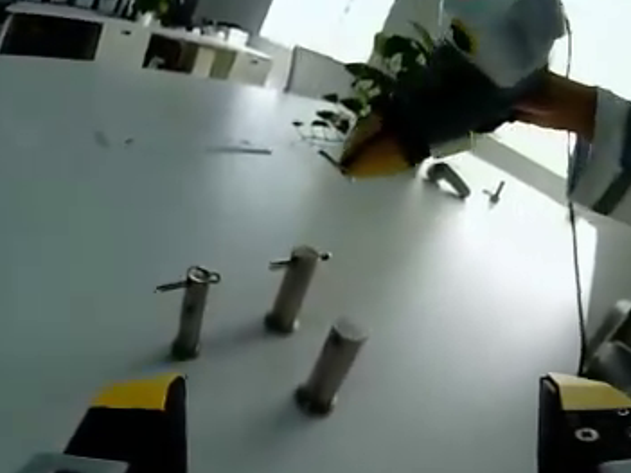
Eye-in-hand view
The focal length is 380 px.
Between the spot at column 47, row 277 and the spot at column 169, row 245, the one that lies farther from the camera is the spot at column 169, row 245.
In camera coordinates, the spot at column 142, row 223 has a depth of 13 inches.
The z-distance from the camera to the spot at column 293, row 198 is 20 inches.
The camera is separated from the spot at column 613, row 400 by 3 inches.
